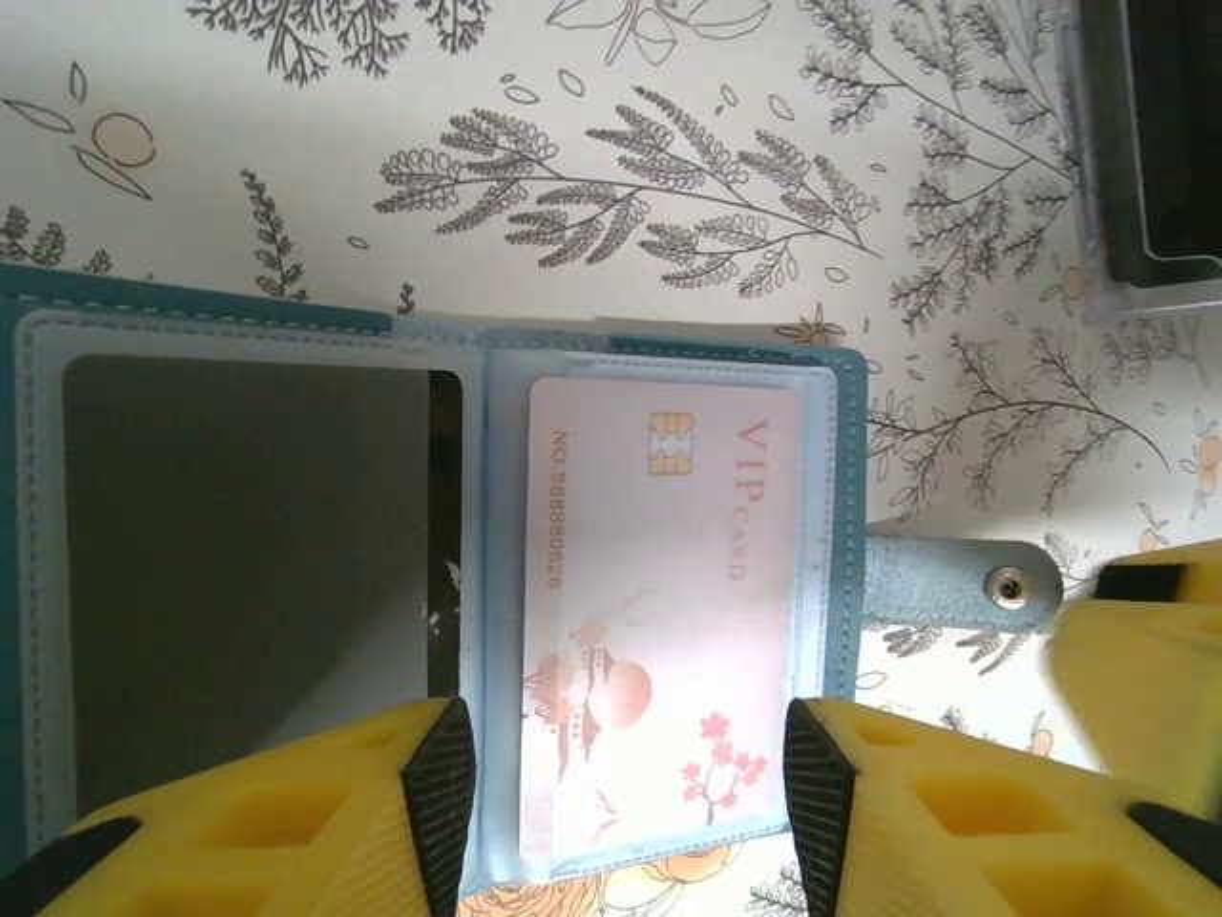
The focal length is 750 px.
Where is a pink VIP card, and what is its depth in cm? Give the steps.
Pixel: (663, 482)
Edge pixels: (652, 839), (665, 382)
Size in pixels = √((665 − 652)² + (839 − 382)²) = 457 px
Actual size ≈ 8.7 cm
Distance = focal length × actual size ÷ size in pixels = 750 × 8.7 ÷ 457 = 14.3 cm
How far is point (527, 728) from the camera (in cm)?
12.8
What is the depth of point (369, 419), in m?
0.106
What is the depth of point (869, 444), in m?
0.175
